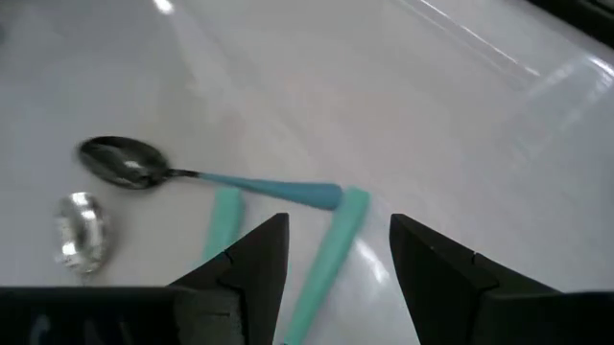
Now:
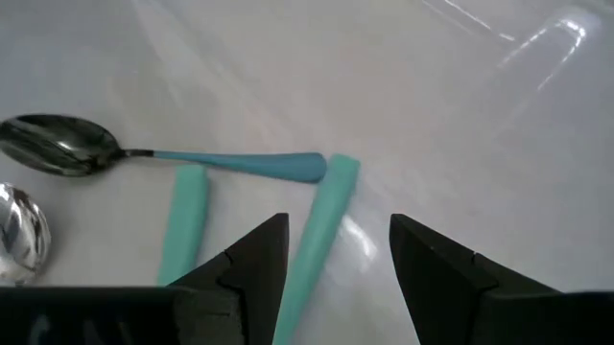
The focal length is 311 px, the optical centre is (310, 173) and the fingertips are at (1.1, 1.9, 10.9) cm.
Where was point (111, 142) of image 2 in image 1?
[164, 162]
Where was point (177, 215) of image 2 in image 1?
[214, 229]
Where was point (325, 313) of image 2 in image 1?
[334, 323]
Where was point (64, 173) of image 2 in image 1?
[131, 187]
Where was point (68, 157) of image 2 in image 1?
[134, 174]
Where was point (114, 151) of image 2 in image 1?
[166, 171]
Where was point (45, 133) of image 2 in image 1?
[121, 154]
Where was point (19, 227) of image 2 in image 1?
[91, 228]
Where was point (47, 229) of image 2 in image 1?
[111, 232]
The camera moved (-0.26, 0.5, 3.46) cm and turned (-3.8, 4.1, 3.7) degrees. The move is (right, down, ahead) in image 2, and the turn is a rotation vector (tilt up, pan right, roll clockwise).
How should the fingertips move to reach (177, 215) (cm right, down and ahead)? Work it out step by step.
Same point in image 1: (214, 229)
Lens distortion: small, but the shift is too small to rely on once the turn is undone
Depth by eye: about 18.6 cm
Right of the camera = (x - centre x) * depth / focal length = (177 - 310) * 18.6 / 311 = -8.0 cm
Down from the camera = (y - centre y) * depth / focal length = (215 - 173) * 18.6 / 311 = 2.5 cm
From the fingertips = (right, down, depth) - fingertips = (-8.0, 2.5, 18.6) - (1.1, 1.9, 10.9) = (-9.1, 0.6, 7.7) cm
Between the fingers? no
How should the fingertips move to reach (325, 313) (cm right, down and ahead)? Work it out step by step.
Same point in image 1: (334, 323)
Lens distortion: small
Without the rotation = (334, 323) rotated by (3.8, -4.1, -3.7) degrees = (320, 297)
Shift in y = 297 - 313 = -16 px
Pixels from centre = 297 - 173 = 124 px
Depth = (focal length * move down - pixels from centre * move ahead) / shift = (311 * 0.5 - 124 * 3.46) / (-16) = (155.5 - 429.04) / (-16) = -273.54 / (-16) = 17.1 cm
Right of the camera = (x - centre x) * depth / focal length = (325 - 310) * 17.1 / 311 = 0.8 cm
Down from the camera = (y - centre y) * depth / focal length = (313 - 173) * 17.1 / 311 = 7.7 cm
From the fingertips = (right, down, depth) - fingertips = (0.8, 7.7, 17.1) - (1.1, 1.9, 10.9) = (-0.3, 5.8, 6.2) cm
Between the fingers? no
